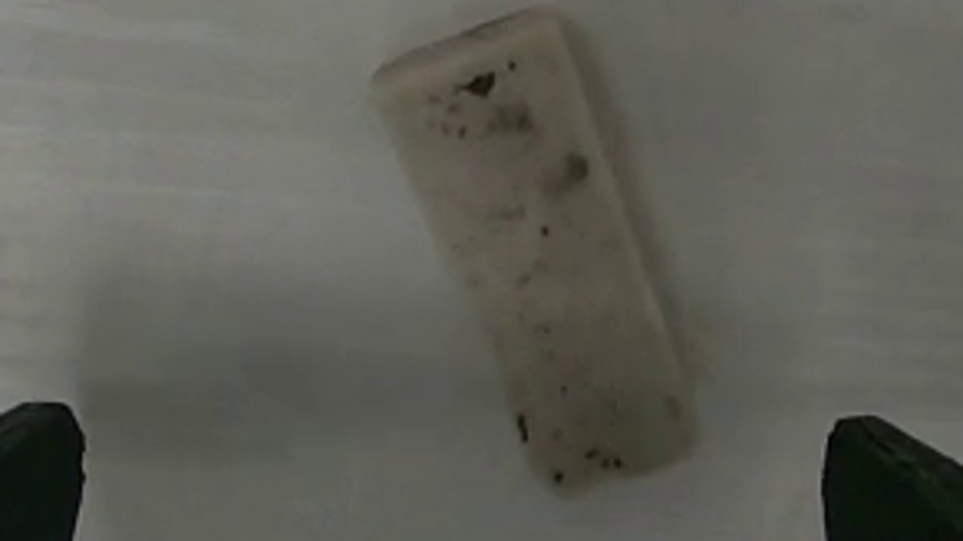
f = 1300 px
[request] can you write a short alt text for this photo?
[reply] a pale, rounded rectangular block with dark specks and smudges, seen from above between two dark gripper tips.
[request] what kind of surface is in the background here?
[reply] it's a plain, pale greyish surface with faint streaks and some soft shadows.
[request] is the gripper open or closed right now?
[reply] it's open, with its two fingers well apart.
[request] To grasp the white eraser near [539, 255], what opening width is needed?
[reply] 2.0 centimeters
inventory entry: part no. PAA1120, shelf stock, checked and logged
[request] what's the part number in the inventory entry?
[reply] it's PAA1120
